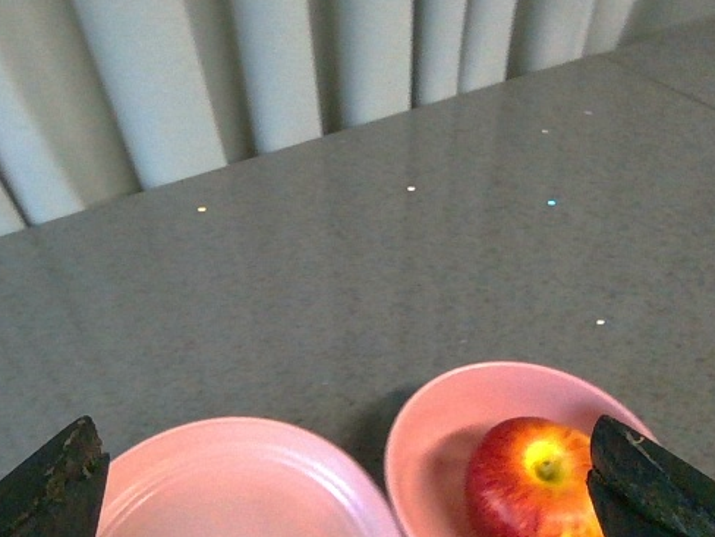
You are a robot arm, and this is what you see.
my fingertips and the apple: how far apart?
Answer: 20.6 cm
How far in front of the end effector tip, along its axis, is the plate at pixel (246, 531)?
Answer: 14.0 cm
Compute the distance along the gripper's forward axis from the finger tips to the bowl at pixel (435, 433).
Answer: 17.3 cm
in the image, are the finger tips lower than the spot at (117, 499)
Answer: no
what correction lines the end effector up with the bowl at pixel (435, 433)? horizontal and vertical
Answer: right: 7.9 cm and down: 16.2 cm
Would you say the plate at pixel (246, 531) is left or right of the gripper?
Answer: left
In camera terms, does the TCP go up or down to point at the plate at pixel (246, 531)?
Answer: down
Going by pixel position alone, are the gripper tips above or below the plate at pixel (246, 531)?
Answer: above
